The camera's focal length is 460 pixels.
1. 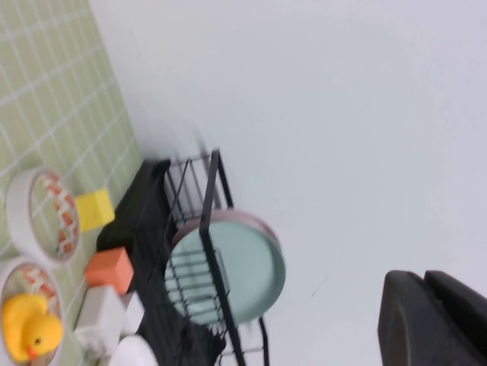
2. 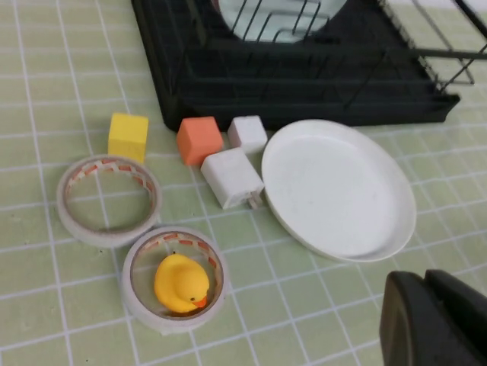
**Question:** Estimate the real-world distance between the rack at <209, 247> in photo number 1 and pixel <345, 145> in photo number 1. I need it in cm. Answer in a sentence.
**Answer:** Pixel <345, 145> in photo number 1 lies at a distance from the rack at <209, 247> in photo number 1 of about 35.3cm.

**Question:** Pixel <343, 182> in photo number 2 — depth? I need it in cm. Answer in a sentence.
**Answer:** From where the picture was taken, pixel <343, 182> in photo number 2 is about 54.1cm away.

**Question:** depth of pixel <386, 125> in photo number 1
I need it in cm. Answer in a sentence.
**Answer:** The distance between the lens and pixel <386, 125> in photo number 1 is 75.9cm.

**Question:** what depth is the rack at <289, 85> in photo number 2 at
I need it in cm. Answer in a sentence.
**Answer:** The picture puts the rack at <289, 85> in photo number 2 at a depth of 59.4cm.

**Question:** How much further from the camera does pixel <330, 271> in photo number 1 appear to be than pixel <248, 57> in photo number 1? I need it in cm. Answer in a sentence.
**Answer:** The depth offset of pixel <330, 271> in photo number 1 relative to pixel <248, 57> in photo number 1 is 13.2cm.

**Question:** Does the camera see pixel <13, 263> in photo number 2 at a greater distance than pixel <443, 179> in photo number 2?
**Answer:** nope

